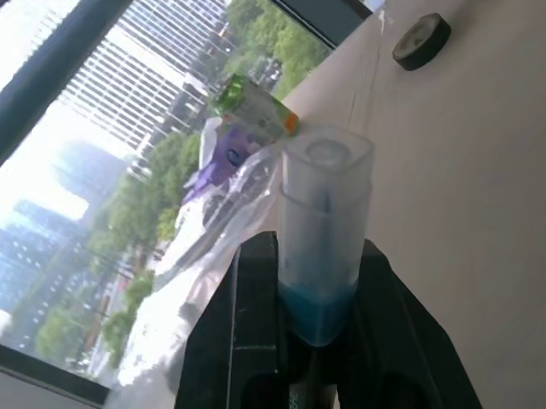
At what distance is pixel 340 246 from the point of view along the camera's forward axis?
0.06 metres

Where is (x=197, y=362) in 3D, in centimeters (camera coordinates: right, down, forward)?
(-1.0, 2.2, 5.9)

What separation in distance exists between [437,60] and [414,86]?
0.03m

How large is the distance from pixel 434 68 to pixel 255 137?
25.6 cm

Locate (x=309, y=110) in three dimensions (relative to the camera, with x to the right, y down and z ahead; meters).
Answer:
(0.046, -0.119, 0.560)

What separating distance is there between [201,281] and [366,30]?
371mm

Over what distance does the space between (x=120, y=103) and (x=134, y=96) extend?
59 millimetres

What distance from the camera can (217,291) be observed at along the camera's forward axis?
70mm

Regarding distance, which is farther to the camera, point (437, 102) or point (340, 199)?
point (437, 102)

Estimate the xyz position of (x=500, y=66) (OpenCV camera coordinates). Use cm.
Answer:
(14.4, -8.8, 28.0)

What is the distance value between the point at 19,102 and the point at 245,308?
994 millimetres

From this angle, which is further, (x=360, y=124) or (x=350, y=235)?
(x=360, y=124)

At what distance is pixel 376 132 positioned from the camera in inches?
14.39

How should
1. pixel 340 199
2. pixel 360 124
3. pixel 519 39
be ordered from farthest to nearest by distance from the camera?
pixel 360 124
pixel 519 39
pixel 340 199

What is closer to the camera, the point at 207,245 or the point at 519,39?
the point at 519,39

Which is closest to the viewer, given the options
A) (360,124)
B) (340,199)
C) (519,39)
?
(340,199)

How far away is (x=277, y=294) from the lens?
0.07 m

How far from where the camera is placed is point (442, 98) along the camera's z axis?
12.39 inches

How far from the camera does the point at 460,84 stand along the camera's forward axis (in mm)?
307

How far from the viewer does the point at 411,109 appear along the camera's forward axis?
340 mm

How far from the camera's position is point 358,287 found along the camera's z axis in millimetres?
70

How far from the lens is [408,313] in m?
0.07

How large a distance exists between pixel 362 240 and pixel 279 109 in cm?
51.6
